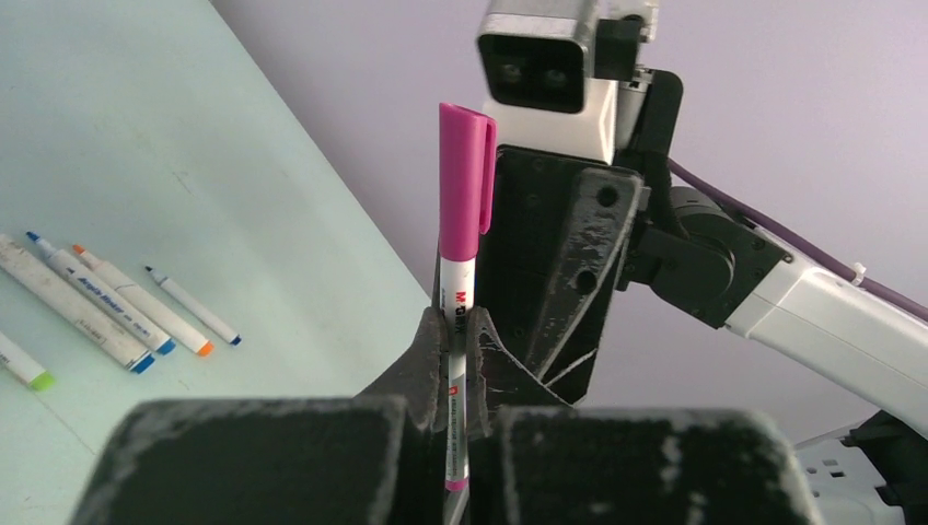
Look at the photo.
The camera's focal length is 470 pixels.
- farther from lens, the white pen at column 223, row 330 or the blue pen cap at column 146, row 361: white pen
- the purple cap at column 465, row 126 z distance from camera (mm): 107
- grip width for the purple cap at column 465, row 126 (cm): 1.4
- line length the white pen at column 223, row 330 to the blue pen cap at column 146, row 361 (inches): 2.7
